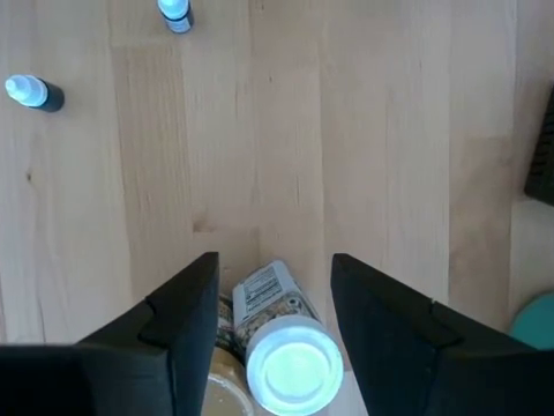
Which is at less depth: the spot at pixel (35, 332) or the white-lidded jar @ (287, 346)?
The white-lidded jar @ (287, 346)
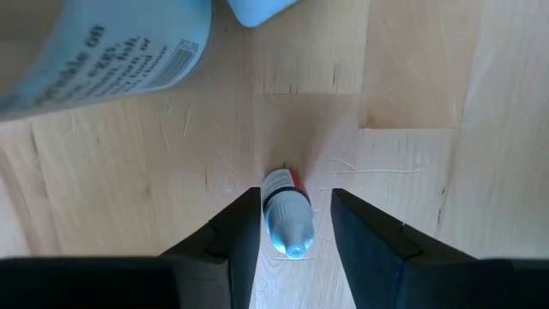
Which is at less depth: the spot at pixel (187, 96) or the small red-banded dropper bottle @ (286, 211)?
The small red-banded dropper bottle @ (286, 211)
